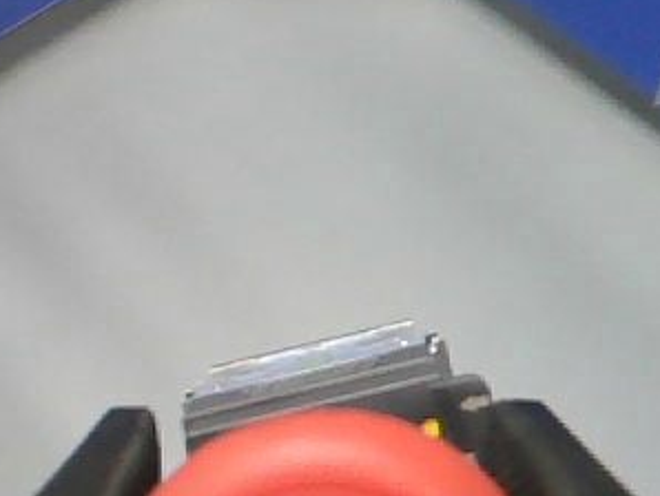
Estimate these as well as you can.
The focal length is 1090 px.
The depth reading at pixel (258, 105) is 4.6 feet.
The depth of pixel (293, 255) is 4.2 feet.
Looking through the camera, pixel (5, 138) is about 4.5 feet away.
